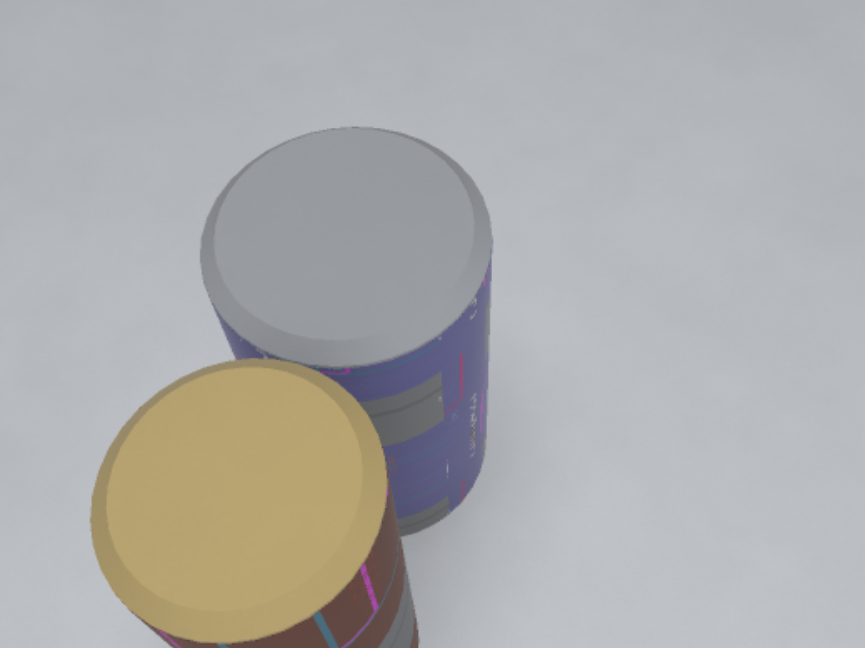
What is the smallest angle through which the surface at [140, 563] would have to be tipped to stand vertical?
90 degrees
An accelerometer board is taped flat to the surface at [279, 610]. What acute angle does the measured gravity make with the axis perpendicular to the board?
45 degrees
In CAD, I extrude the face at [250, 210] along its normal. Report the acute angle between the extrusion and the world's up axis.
0 degrees
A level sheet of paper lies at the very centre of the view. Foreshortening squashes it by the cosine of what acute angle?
30 degrees
